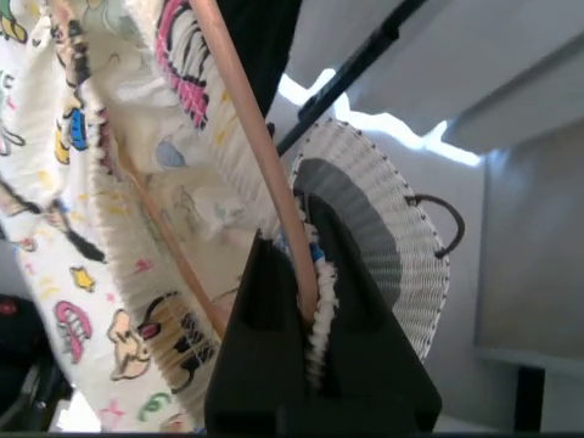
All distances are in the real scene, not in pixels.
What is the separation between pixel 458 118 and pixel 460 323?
71.2cm

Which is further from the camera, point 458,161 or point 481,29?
point 458,161

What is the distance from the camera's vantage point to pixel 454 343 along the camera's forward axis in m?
1.428

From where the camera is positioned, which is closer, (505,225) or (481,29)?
(481,29)

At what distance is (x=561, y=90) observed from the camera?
1113 millimetres

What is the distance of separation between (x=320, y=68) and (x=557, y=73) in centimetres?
60.7

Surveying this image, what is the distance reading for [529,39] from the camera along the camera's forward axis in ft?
3.090

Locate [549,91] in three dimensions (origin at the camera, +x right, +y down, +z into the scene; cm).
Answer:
(70.5, -35.0, 112.5)

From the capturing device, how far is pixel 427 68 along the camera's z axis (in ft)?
3.555

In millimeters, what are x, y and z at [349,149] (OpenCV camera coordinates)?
(131, -161, 917)

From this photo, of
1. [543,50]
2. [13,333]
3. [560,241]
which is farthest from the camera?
[560,241]

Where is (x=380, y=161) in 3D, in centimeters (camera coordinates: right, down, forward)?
(19.1, -12.6, 87.7)

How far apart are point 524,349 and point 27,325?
1.385 meters

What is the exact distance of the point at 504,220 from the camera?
148.5cm

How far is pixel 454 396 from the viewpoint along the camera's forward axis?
140.4cm

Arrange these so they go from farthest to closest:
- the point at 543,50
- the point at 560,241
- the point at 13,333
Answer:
the point at 560,241, the point at 543,50, the point at 13,333

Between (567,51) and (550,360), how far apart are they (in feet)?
2.771

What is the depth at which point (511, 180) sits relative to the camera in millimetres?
1499

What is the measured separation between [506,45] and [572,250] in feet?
2.182

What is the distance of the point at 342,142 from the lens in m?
0.911

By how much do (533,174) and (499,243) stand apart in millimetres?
266

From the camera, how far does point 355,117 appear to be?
1.345 m

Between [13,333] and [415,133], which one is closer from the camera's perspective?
[13,333]
